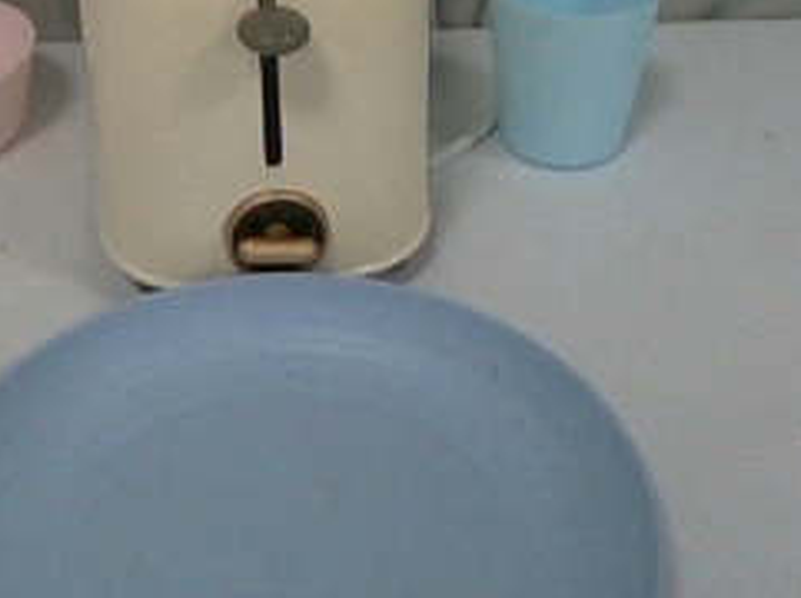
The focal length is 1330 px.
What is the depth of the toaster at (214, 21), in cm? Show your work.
True size ≈ 12.3 cm
Edge pixels: (83, 30), (428, 8)
Size in the image = √((428 - 83)² + (30 - 8)²) = 346 px
Depth = focal length × true size / size in the image = 1330 × 12.3 / 346 = 47.3 cm
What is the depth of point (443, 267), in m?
0.538
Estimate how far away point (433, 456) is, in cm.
43.7
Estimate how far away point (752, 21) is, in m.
0.716
